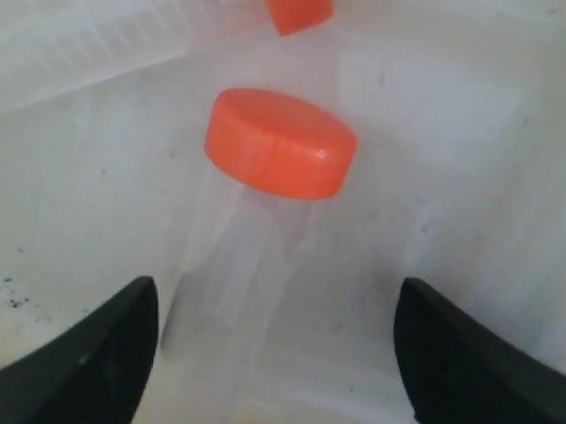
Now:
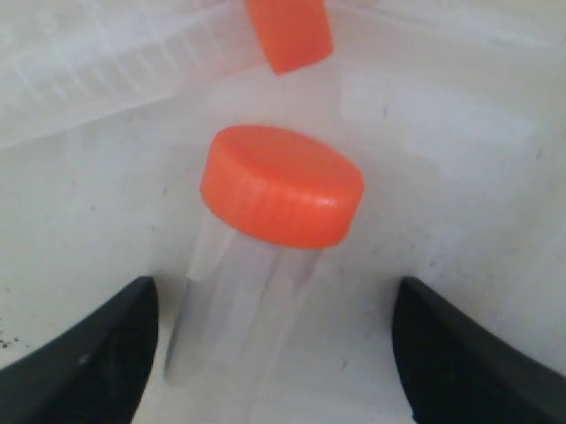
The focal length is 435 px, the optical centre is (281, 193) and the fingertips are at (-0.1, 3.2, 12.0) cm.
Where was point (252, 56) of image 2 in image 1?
[259, 21]
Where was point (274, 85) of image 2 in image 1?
[278, 51]
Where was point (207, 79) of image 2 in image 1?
[216, 42]
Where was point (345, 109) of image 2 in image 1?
[341, 77]
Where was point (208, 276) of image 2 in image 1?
[208, 232]
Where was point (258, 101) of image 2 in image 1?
[263, 66]
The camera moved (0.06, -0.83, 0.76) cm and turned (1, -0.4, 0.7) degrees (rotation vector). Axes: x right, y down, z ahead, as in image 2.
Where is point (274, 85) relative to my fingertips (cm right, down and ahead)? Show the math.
Same point in image 1: (278, 51)
Lens distortion: small
Corrected for the turn = (278, 51) rotated by (-1, 0.4, -0.7) degrees = (279, 59)
Disparity in y = 59 - 85 = -26 px
Pixels from centre = 59 - 193 = -134 px
Depth = (focal length * move down - pixels from centre * move ahead) / disparity = (435 * (-0.83) - (-134) * 0.76) / (-26) = (-361.05 - (-101.84)) / (-26) = -259.21 / (-26) = 10.0 cm
Right of the camera = (x - centre x) * depth / focal length = (274 - 281) * 10.0 / 435 = -0.2 cm
Down from the camera = (y - centre y) * depth / focal length = (85 - 193) * 10.0 / 435 = -2.5 cm
From the fingertips = (right, down, depth) - fingertips = (-0.2, -2.5, 10.0) - (-0.1, 3.2, 12.0) = (-0.1, -5.7, -2.0) cm
Between the fingers? no
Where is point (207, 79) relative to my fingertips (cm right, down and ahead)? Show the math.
Same point in image 1: (216, 42)
Lens distortion: small, but the shift is too small to rely on once the turn is undone
Estimated depth ≈ 10.7 cm
Right of the camera = (x - centre x) * depth / focal length = (207 - 281) * 10.7 / 435 = -1.8 cm
Down from the camera = (y - centre y) * depth / focal length = (79 - 193) * 10.7 / 435 = -2.8 cm
From the fingertips = (right, down, depth) - fingertips = (-1.8, -2.8, 10.7) - (-0.1, 3.2, 12.0) = (-1.7, -6.0, -1.3) cm
Between the fingers? no
